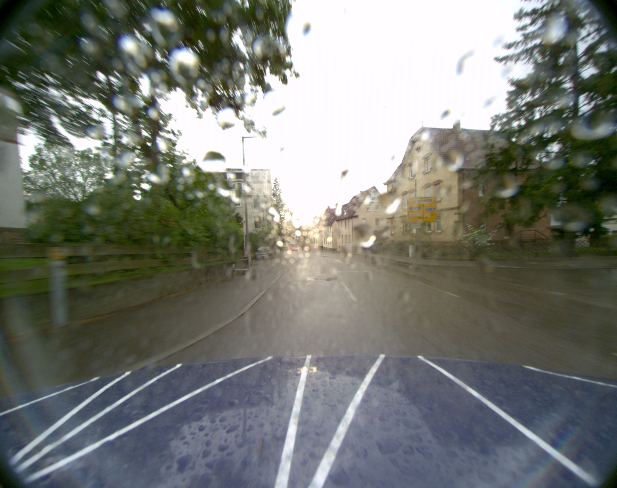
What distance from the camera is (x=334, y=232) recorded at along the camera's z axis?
54.8 meters

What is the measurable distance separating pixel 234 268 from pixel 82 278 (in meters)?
6.47

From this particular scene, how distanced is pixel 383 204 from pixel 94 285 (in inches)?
1699

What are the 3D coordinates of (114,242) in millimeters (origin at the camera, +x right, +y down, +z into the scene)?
(-4840, -84, 5376)

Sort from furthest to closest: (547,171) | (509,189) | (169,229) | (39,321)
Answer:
(509,189) → (547,171) → (169,229) → (39,321)

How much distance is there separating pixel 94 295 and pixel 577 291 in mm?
12417

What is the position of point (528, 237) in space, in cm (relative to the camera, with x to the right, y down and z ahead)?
(1994, -82, 1976)

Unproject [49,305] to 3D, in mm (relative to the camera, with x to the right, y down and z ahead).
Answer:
(-4272, 972, 3562)

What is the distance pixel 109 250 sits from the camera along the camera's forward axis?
17.1ft

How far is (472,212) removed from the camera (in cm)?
1859

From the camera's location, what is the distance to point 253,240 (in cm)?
2814

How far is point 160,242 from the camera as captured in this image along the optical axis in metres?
6.42

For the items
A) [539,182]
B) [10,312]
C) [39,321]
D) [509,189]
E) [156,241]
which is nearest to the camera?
[10,312]

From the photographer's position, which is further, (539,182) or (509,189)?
(509,189)

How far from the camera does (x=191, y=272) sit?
24.8 feet

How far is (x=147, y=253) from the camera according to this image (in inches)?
241

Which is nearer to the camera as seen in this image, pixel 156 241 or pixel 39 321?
pixel 39 321

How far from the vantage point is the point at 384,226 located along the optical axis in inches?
1678

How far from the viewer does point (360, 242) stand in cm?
4183

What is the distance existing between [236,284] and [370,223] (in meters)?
36.8

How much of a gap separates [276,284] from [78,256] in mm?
6020

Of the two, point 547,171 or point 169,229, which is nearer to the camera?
point 169,229

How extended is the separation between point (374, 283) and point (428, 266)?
23.8ft
